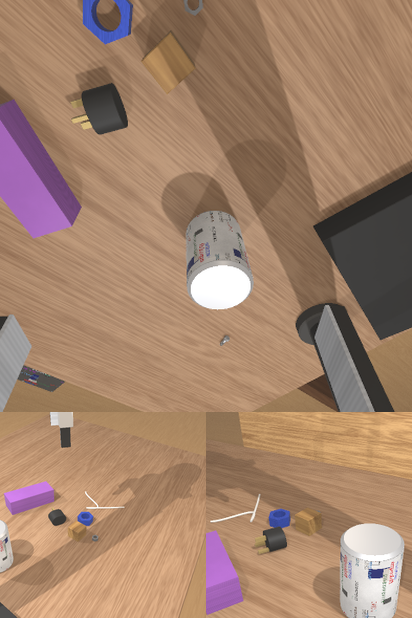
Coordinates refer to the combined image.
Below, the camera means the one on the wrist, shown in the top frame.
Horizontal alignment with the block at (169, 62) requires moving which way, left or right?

left

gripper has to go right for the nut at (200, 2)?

Yes

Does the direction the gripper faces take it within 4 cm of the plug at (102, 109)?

No

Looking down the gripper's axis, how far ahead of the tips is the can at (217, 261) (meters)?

0.185

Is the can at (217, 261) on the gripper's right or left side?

right

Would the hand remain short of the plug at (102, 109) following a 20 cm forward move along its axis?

Yes

